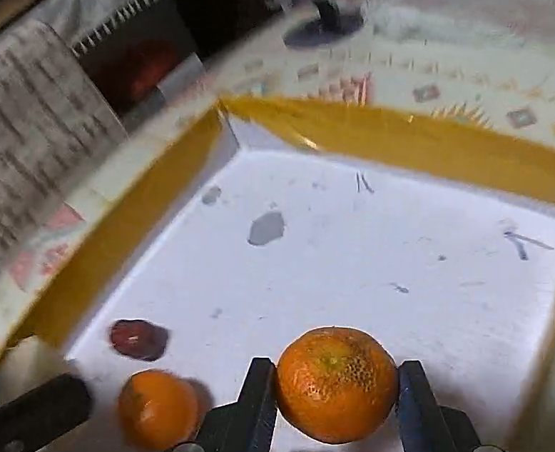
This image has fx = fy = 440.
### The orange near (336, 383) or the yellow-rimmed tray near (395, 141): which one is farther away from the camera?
The yellow-rimmed tray.

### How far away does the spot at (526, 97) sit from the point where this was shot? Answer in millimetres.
Approx. 251 mm.

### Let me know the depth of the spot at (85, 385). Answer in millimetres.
Approx. 139 mm.

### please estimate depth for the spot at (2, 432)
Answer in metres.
Approx. 0.11 m.

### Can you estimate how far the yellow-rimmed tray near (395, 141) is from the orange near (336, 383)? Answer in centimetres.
Approx. 15 cm.

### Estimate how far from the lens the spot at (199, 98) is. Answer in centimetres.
Approx. 40 cm.

